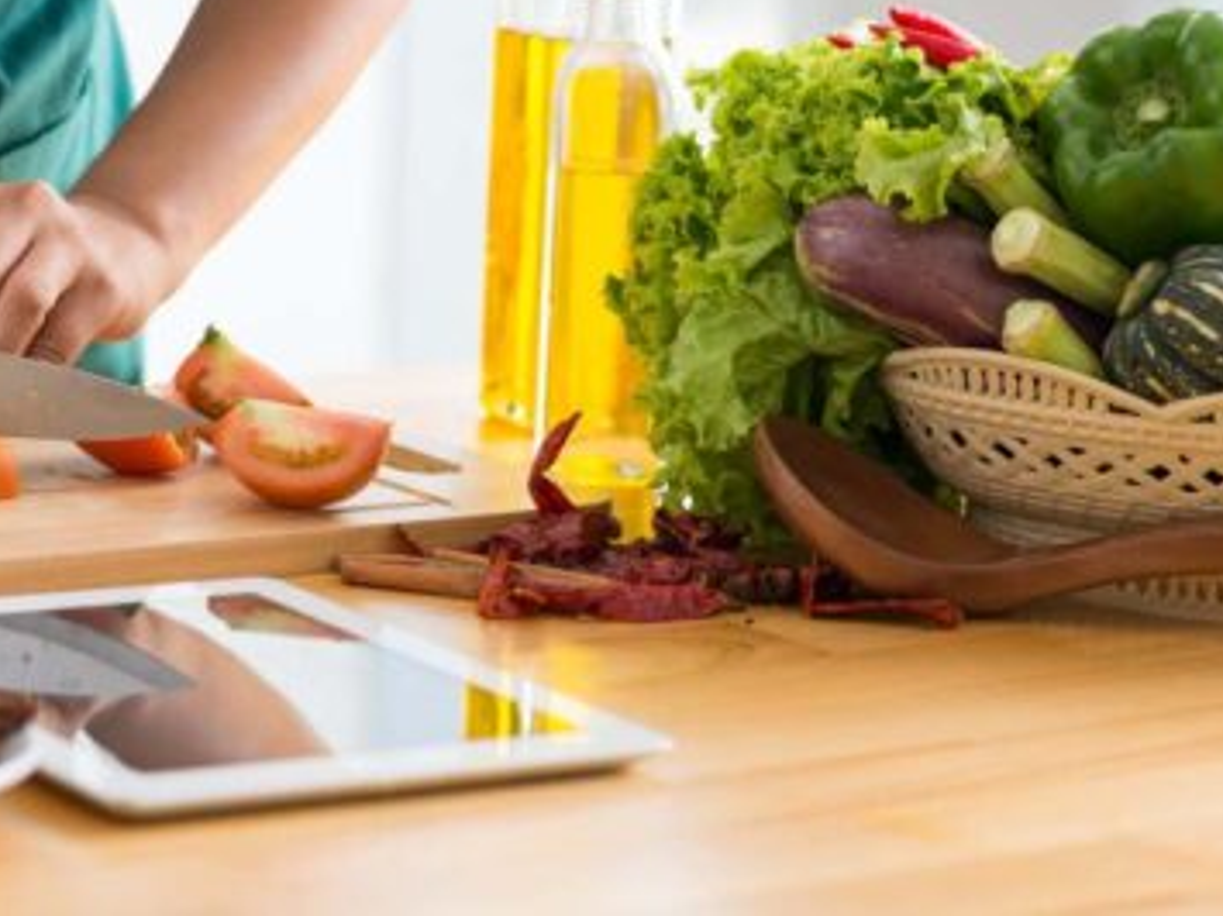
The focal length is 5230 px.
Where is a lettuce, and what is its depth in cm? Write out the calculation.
Position in the image: (749, 270)
Endpoints: (663, 483), (904, 49)
Size in the image = √((904 − 663)² + (483 − 49)²) = 496 px
Actual size ≈ 18.5 cm
Distance from the camera = focal length × actual size / size in the image = 5230 × 18.5 / 496 = 195.1 cm
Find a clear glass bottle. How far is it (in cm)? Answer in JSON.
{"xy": [604, 204], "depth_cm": 207.9}
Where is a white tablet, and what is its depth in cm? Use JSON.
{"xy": [229, 697], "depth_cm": 169.3}
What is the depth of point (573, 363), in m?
2.108
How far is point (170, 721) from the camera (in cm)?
166.2
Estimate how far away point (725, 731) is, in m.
1.705
